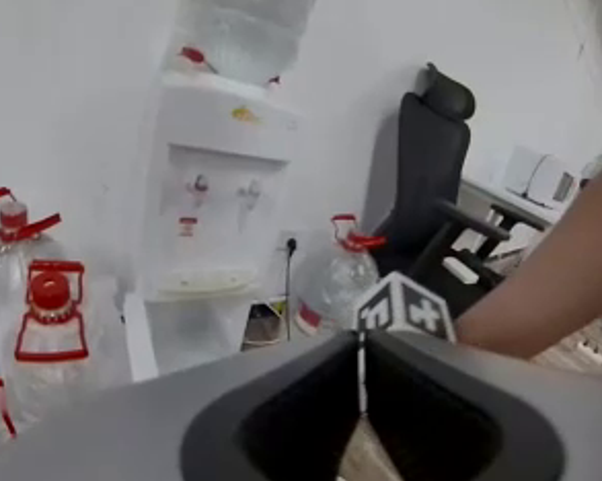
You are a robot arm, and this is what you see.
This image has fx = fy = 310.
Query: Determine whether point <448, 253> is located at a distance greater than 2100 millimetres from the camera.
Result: Nope.
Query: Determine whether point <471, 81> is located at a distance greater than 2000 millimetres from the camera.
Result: Nope.
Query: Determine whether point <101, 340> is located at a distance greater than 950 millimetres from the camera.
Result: Nope.
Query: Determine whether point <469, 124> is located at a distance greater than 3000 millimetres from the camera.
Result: Nope.
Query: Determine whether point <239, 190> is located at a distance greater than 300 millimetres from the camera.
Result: Yep.
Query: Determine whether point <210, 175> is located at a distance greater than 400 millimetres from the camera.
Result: Yep.
